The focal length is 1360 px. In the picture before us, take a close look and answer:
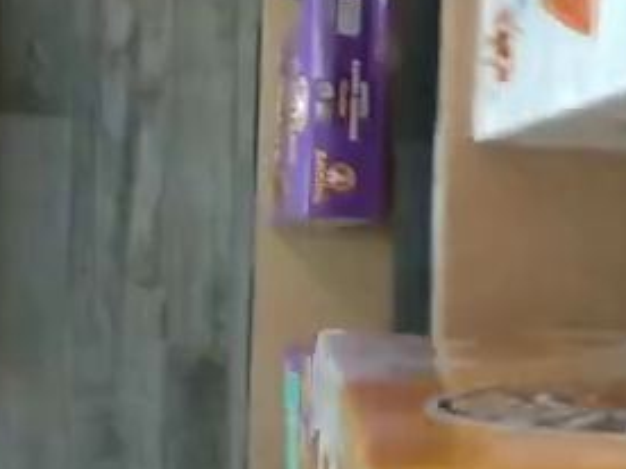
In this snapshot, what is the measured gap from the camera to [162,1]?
106.5 cm

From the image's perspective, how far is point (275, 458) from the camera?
3.269 feet

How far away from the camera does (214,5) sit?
1069 millimetres

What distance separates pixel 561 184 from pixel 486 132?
0.027 metres

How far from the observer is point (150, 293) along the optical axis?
1.059 m

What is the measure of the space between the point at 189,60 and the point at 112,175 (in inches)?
4.24

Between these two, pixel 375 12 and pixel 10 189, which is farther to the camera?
pixel 10 189

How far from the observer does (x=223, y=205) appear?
1.067 metres

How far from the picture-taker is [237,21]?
1.071 meters

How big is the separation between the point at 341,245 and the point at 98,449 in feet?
0.800

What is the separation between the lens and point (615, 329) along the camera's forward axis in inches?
13.78

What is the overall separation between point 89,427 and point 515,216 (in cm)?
75.2

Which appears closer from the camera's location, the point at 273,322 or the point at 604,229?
the point at 604,229

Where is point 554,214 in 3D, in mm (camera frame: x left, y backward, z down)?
(-62, -349, -5)

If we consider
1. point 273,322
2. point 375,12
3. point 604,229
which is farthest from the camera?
point 273,322

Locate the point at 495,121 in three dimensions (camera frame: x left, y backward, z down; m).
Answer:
(-0.044, -0.326, -0.027)

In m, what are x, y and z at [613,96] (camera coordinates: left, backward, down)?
(-0.054, -0.244, -0.025)

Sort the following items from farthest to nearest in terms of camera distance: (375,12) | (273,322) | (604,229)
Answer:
(273,322)
(375,12)
(604,229)

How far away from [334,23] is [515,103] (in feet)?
1.656

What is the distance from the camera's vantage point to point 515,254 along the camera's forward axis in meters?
0.348

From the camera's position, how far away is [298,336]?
39.44 inches

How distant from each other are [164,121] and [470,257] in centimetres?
73.8
